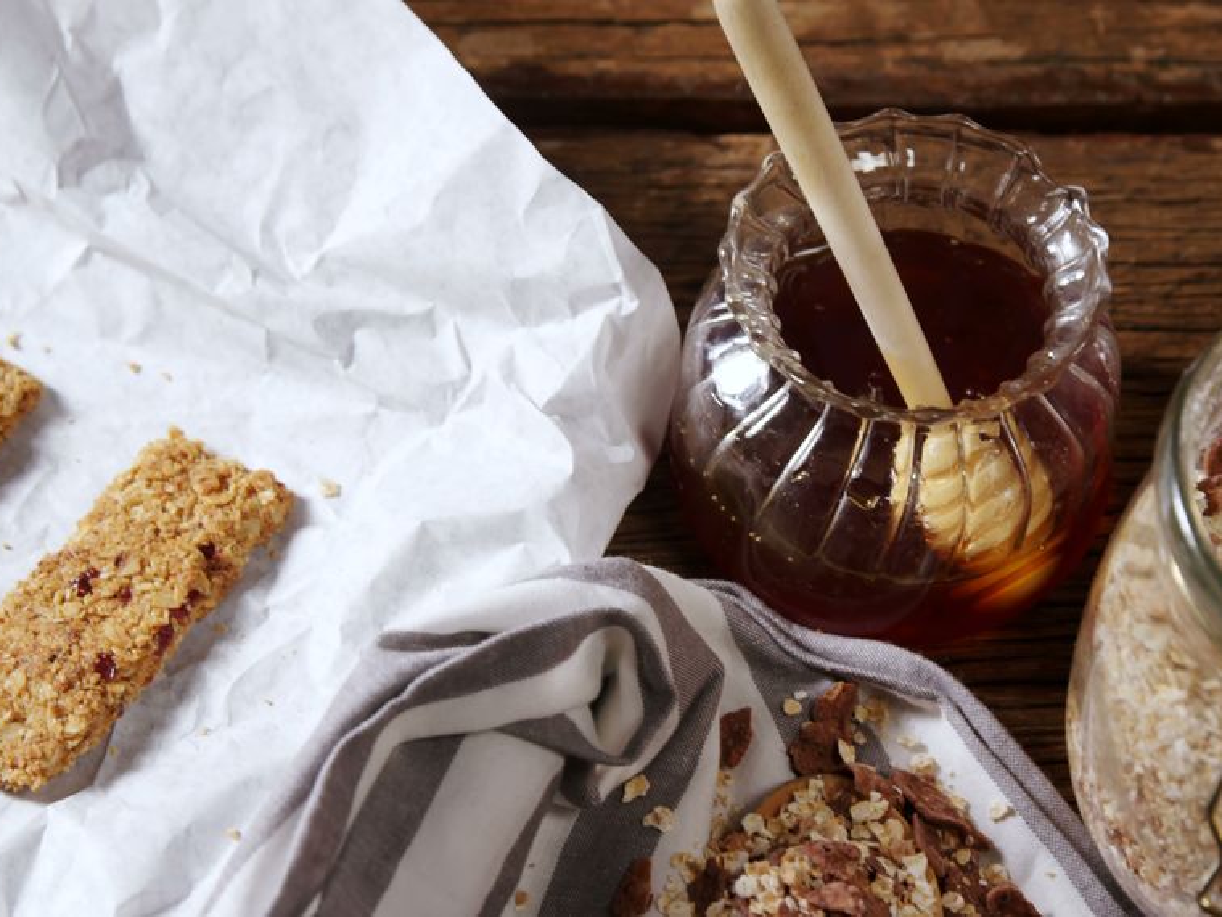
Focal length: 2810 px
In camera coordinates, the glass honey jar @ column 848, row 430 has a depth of 22.4 inches.
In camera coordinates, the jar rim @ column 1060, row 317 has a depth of 22.5 inches.
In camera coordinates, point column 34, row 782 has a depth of 22.5 inches.
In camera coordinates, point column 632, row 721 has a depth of 22.4 inches.
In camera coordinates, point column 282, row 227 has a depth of 24.9 inches.
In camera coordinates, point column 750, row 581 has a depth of 23.6 inches.
